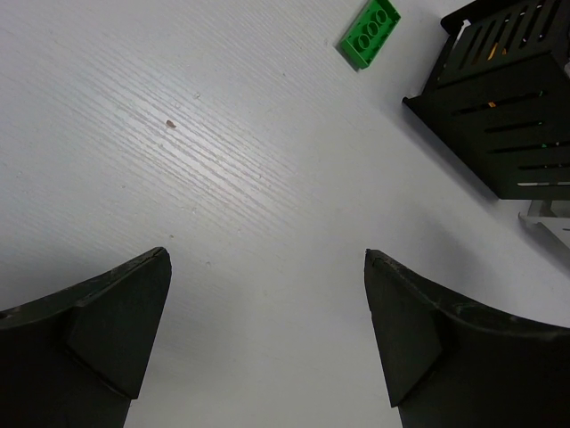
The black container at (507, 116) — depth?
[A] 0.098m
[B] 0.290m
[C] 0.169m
B
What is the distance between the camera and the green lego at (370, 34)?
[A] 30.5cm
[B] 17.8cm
A
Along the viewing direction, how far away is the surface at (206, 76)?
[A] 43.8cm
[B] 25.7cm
B
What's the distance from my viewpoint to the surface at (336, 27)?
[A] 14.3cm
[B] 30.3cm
B
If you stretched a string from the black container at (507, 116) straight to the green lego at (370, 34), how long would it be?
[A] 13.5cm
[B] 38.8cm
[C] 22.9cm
A
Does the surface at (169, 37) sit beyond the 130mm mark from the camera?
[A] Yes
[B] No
A
